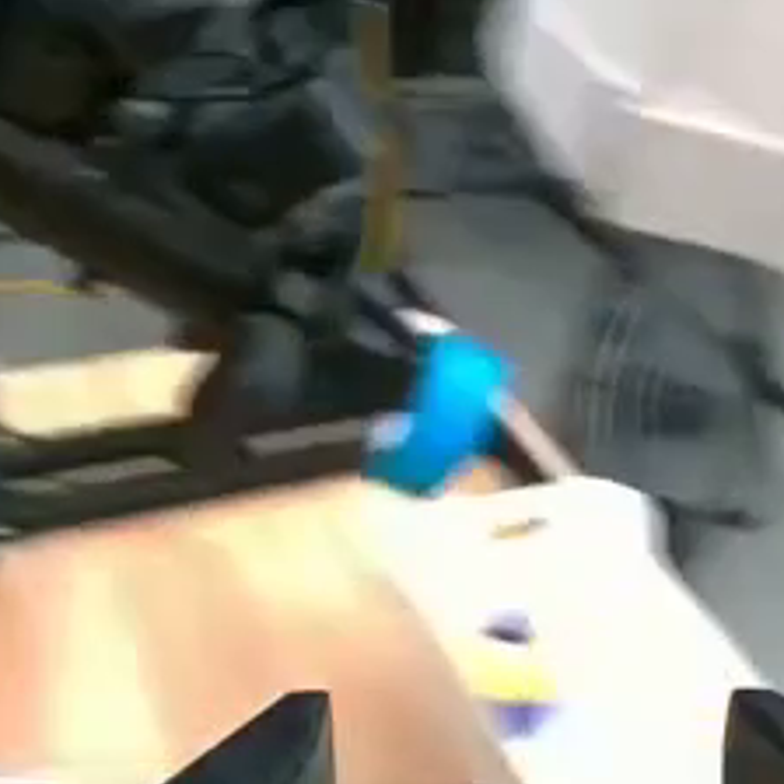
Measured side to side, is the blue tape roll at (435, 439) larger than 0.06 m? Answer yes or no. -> no
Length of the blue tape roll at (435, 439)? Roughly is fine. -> approx. 6 cm
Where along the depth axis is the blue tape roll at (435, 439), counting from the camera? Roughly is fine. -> approx. 44 cm
